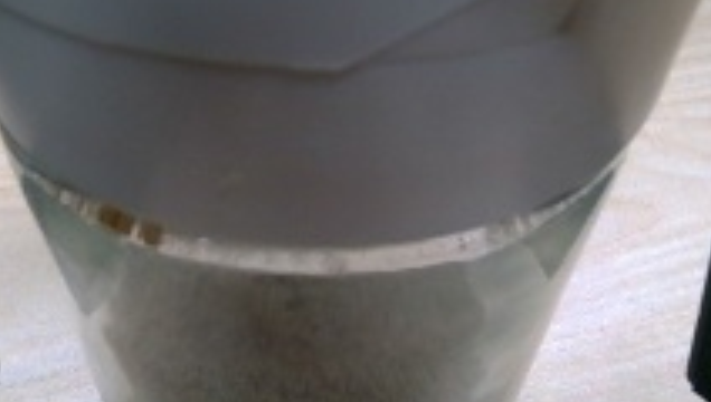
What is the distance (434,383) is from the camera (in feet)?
0.330

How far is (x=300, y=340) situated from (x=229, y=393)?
16 mm

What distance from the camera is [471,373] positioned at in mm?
103

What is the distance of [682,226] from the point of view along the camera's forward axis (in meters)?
0.203

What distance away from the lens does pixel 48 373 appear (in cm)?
17.0

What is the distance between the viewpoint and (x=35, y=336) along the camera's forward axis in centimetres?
17.6

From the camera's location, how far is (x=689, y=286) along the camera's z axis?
190 mm

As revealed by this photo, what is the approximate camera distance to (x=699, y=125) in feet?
0.757

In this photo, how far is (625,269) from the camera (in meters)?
0.193

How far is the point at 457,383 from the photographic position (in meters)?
0.103

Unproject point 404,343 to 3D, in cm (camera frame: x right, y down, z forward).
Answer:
(0.6, 1.8, 9.1)

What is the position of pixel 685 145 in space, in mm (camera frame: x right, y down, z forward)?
(96, -16, 225)

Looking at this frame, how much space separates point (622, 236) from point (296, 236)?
0.146 metres

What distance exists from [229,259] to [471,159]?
28 mm

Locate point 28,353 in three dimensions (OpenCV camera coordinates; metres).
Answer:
(-0.081, 0.038, 0.173)
